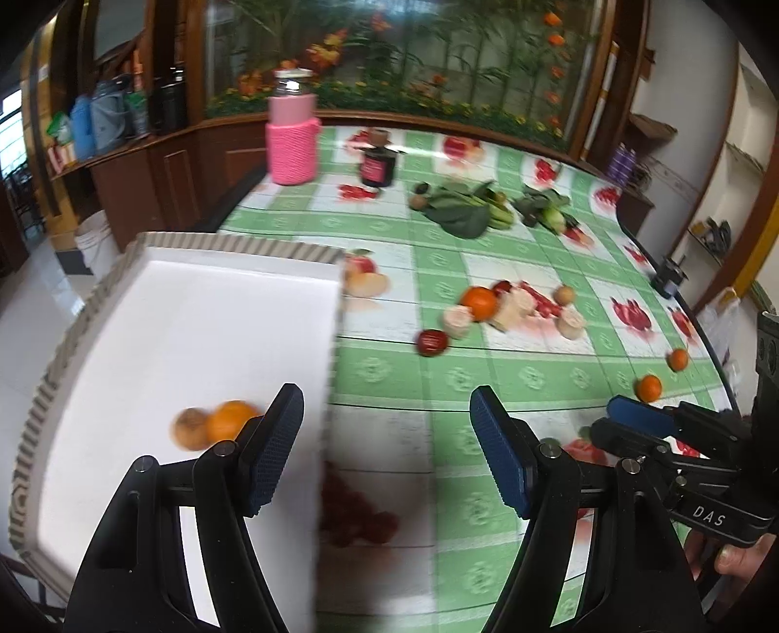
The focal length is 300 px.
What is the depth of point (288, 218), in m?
0.357
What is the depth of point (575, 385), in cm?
23.2
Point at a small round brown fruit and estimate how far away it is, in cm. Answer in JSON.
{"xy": [190, 431], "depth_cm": 14.0}
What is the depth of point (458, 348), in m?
0.248
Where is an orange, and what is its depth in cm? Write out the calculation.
Position in the image: (482, 302)
Edge pixels: (468, 288), (492, 316)
Apparent size = √((492 − 468)² + (316 − 288)²) = 37 px
Actual size ≈ 3.3 cm
Distance from the camera = focal length × actual size ÷ apparent size = 300 × 3.3 ÷ 37 = 26.8 cm
